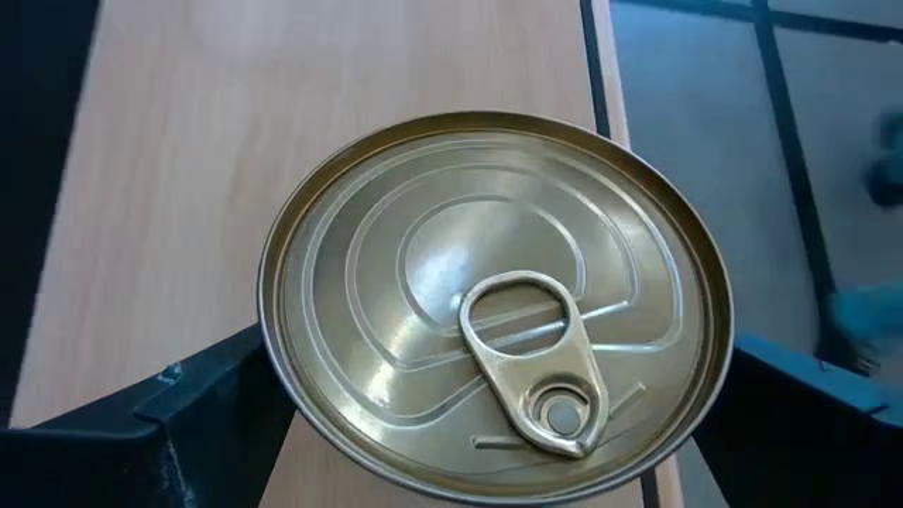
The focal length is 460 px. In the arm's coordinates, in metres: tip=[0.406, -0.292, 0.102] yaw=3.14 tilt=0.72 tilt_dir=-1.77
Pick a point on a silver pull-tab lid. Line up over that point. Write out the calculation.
Silver pull-tab lid: at (546, 383)
Spot straight below the gripper: (493, 333)
Gap right in the picture ≈ 0.001 m
Gap up in the picture ≈ -0.013 m
Picture right, in the arm's axes = (cos(yaw), sin(yaw)) = (cos(3.14), sin(3.14)) = (-1.000, 0.002)
Picture up, in the arm's axes = (-sin(yaw), cos(yaw)) = (-0.002, -1.000)
Move = gap right × picture right + gap up × picture up = 0.001 × (-1.000, 0.002) + (-0.013) × (-0.002, -1.000) = (-0.001, 0.013) m
Target = tip + move = (0.406, -0.292) + (-0.001, 0.013) = (0.405, -0.279) m
Length of the move = √((-0.001)² + 0.013²) = 0.013 m
Already lined up (within 0.02 m)? 0.013 < 0.02, so yes
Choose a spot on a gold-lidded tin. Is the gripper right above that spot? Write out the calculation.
Gold-lidded tin: at (462, 198)
Spot straight below the gripper: (493, 333)
Gap right in the picture ≈ -0.012 m
Gap up in the picture ≈ 0.023 m
Picture right, in the arm's axes = (cos(yaw), sin(yaw)) = (cos(3.14), sin(3.14)) = (-1.000, 0.002)
Picture up, in the arm's axes = (-sin(yaw), cos(yaw)) = (-0.002, -1.000)
Move = gap right × picture right + gap up × picture up = -0.012 × (-1.000, 0.002) + 0.023 × (-0.002, -1.000) = (0.012, -0.023) m
Target = tip + move = (0.406, -0.292) + (0.012, -0.023) = (0.418, -0.315) m
Length of the move = √(0.012² + (-0.023)²) = 0.026 m
Lined up (within 0.02 m)? 0.026 ≥ 0.02, so no
